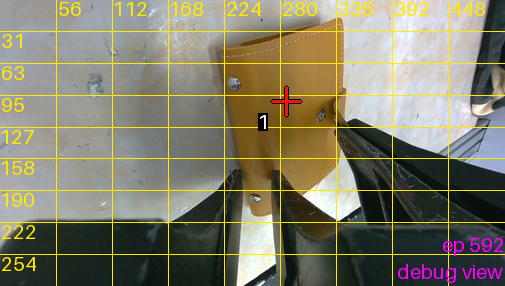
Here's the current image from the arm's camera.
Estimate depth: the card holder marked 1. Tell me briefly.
Roughly 5.5 in.
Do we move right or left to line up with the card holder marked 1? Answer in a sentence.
The answer is right.
